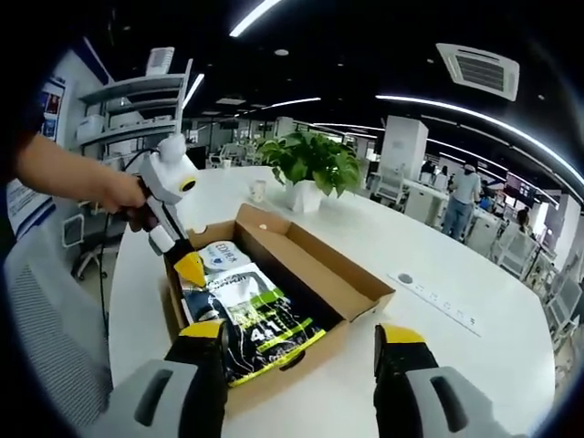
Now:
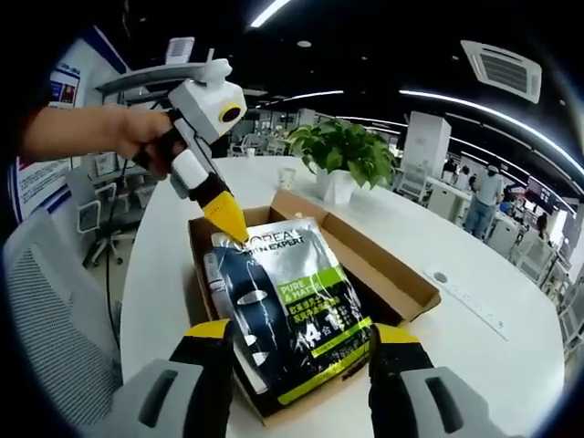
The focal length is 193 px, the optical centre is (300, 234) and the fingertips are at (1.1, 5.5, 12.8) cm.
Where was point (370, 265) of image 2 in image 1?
[328, 269]
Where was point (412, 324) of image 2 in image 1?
[356, 323]
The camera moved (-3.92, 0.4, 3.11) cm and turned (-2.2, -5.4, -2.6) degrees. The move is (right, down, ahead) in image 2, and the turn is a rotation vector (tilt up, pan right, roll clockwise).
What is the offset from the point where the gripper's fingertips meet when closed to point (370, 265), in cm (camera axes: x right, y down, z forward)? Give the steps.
In image 1: (328, 269)
Lens distortion: too large to triangulate
Depth ≈ 34.5 cm
Right of the camera ≈ 13.0 cm
Down from the camera ≈ 5.8 cm
From the fingertips = (right, down, depth) − fingertips = (13.0, 5.8, 34.5) − (1.1, 5.5, 12.8) = (11.9, 0.3, 21.7) cm
Between the fingers? no
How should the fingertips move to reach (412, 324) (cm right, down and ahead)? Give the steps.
In image 1: (356, 323)
Lens distortion: too large to triangulate
Depth ≈ 24.7 cm
Right of the camera ≈ 17.9 cm
Down from the camera ≈ 14.4 cm
From the fingertips = (right, down, depth) − fingertips = (17.9, 14.4, 24.7) − (1.1, 5.5, 12.8) = (16.8, 8.9, 11.9) cm
Between the fingers? no
